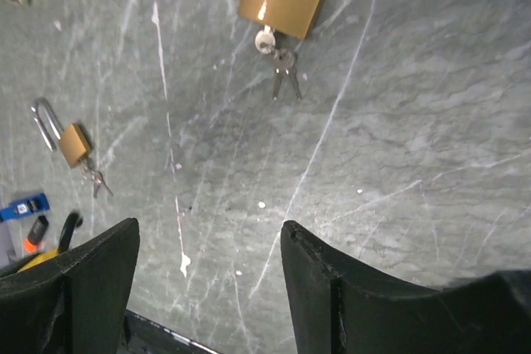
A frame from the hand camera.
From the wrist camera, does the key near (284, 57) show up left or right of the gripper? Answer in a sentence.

For alignment with the key near (284, 57), the direction of travel is right.

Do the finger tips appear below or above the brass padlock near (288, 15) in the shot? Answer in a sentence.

In the shot, the finger tips are below the brass padlock near (288, 15).

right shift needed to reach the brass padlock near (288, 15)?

Yes

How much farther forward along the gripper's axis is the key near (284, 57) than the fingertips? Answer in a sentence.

Measured along the approach axis, the fingertips are short of the key near (284, 57) by 7.4 inches.

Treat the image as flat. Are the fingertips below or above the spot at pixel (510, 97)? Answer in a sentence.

In the image, the fingertips are below the spot at pixel (510, 97).

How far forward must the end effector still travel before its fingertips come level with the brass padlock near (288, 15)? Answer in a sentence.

Along where the gripper points, the separation between its tips and the brass padlock near (288, 15) is 7.5 inches.

